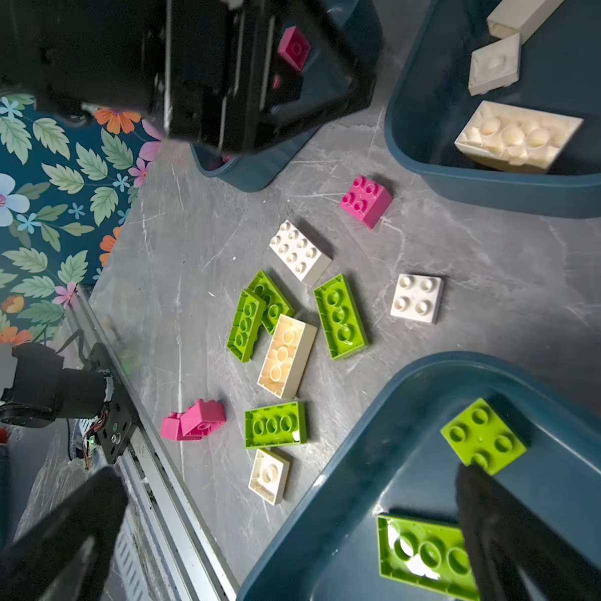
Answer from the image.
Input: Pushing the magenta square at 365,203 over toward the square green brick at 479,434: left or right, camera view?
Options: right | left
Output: right
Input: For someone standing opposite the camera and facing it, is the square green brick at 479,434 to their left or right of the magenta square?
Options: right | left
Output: left
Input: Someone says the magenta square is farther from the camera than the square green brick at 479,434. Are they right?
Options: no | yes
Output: yes
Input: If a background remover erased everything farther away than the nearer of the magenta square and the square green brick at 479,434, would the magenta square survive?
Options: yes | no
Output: no
